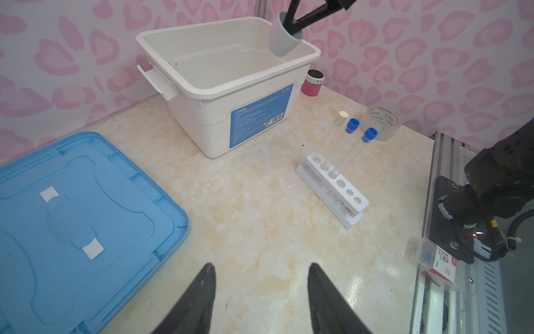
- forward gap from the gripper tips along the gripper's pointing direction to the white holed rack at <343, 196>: 22 cm
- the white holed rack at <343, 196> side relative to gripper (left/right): right
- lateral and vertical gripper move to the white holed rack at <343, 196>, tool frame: right: 16 cm, down: 11 cm
